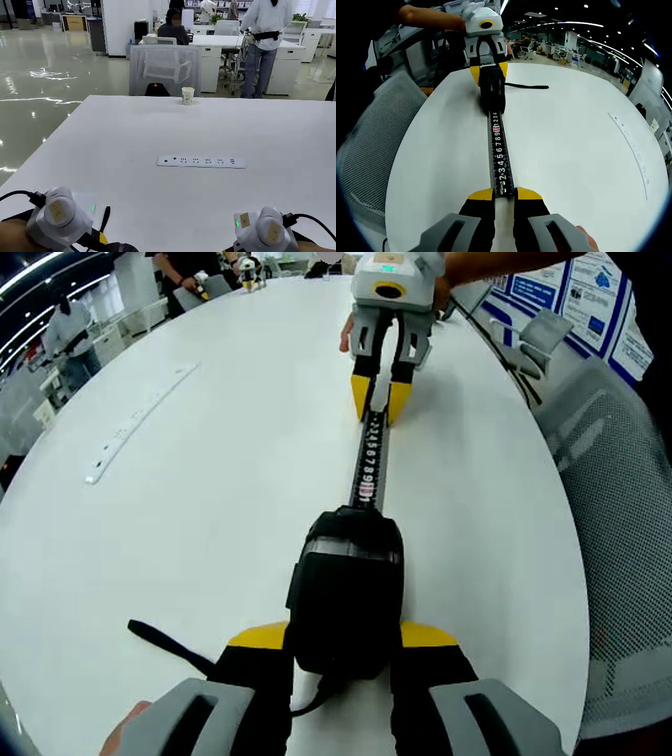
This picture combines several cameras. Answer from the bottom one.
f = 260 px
**Question:** For the spot at [419, 350] and the tape measure at [346, 579], how much farther from the camera is the first?
**Answer:** about 12.8 centimetres

**Question:** Which one is deeper in the image, the spot at [286, 553] or the spot at [572, 471]?
**Answer:** the spot at [572, 471]

**Question:** Range to the spot at [537, 666]?
**Answer:** about 13.2 centimetres

**Question:** Distance, the tape measure at [346, 579] to the spot at [286, 553]?
**Answer:** about 11.1 centimetres

**Question:** What depth does the camera see the spot at [260, 441] at?
**Answer:** about 26.4 centimetres

